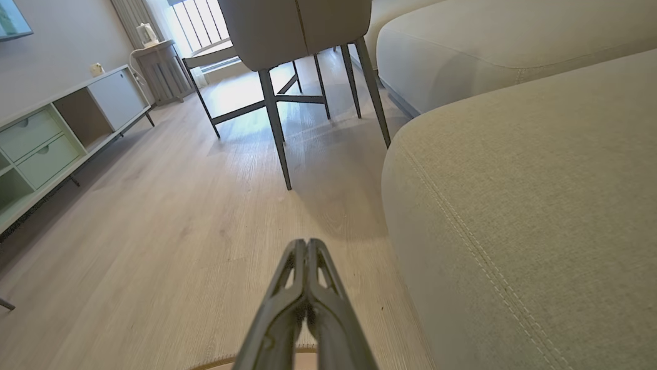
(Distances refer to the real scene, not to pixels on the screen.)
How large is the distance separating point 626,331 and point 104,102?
261.8 centimetres

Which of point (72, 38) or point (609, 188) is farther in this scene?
point (72, 38)

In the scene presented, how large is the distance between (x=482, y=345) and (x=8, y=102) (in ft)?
8.648

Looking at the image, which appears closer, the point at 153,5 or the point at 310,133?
the point at 310,133

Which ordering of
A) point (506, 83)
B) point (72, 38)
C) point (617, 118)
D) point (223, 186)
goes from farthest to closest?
point (72, 38)
point (223, 186)
point (506, 83)
point (617, 118)

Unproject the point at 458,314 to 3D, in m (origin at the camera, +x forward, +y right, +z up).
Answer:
(0.304, 0.126, -0.126)

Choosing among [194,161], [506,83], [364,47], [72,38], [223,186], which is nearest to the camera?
[506,83]

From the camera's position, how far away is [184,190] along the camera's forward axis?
137.2cm

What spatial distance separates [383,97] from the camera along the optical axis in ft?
5.337

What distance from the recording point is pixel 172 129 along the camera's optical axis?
2.342 meters

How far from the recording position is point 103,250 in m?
1.124

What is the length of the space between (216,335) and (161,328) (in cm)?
17.6

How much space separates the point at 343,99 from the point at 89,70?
2329 millimetres

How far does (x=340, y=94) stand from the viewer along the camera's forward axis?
1.887 m

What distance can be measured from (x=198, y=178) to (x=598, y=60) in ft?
4.682

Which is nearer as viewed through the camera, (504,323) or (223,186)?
(504,323)

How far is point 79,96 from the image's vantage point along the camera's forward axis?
1907 mm

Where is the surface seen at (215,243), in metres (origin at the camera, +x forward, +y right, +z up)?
(0.970, -0.368, -0.190)

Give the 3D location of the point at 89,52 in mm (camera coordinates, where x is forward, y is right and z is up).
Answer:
(2548, -2110, 1177)

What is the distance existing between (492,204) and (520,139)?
0.335 feet

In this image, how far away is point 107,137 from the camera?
1.976m

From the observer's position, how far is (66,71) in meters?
2.238

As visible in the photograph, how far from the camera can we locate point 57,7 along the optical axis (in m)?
2.301
